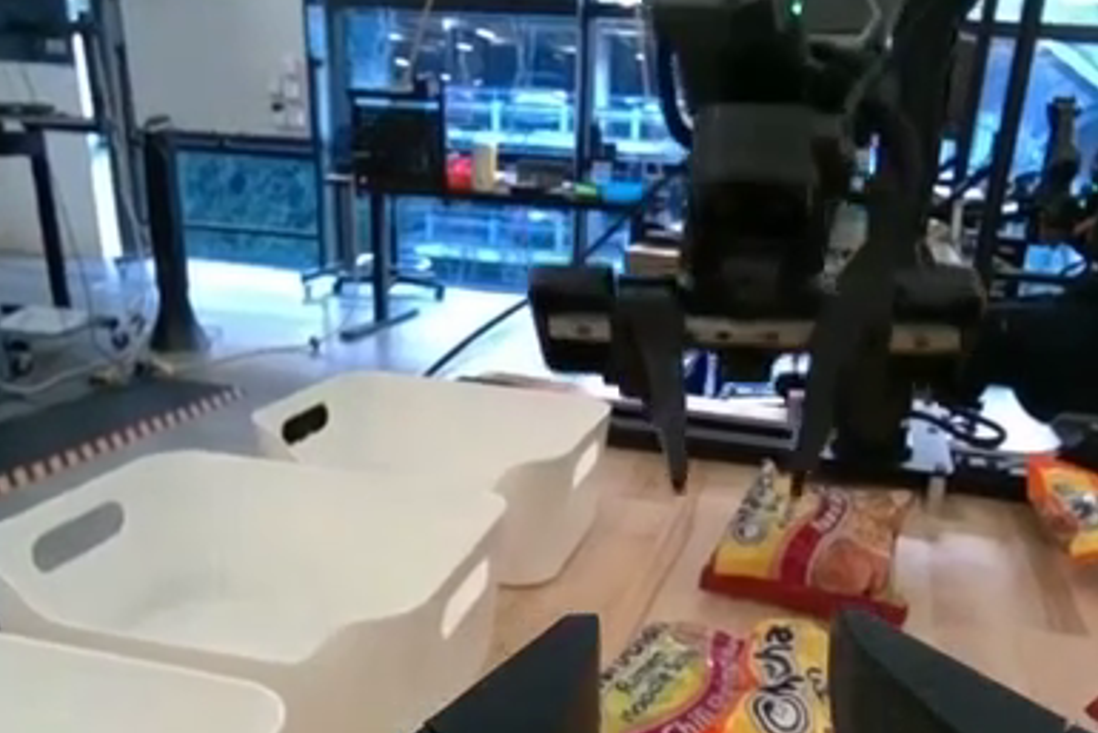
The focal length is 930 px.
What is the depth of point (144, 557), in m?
0.465
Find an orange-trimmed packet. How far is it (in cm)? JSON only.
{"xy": [805, 551], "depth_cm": 53.1}
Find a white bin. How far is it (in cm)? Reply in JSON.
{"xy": [286, 574], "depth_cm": 48.8}
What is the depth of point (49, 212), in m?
3.732
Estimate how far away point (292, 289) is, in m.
4.375
